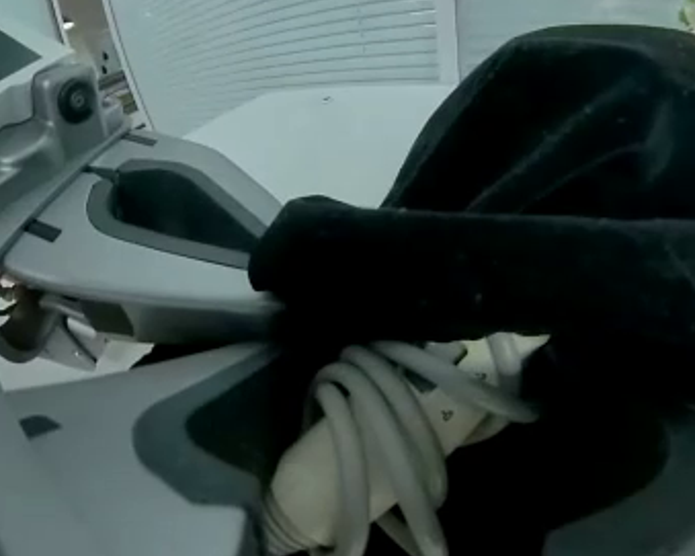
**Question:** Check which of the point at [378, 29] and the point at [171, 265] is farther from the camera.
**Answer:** the point at [378, 29]

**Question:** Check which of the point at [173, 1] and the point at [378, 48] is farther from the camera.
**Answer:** the point at [173, 1]

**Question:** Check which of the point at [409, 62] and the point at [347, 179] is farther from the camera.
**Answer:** the point at [409, 62]

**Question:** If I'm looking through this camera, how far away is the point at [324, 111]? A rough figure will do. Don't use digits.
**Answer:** forty-two centimetres

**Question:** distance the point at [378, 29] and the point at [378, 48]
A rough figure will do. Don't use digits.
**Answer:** three centimetres

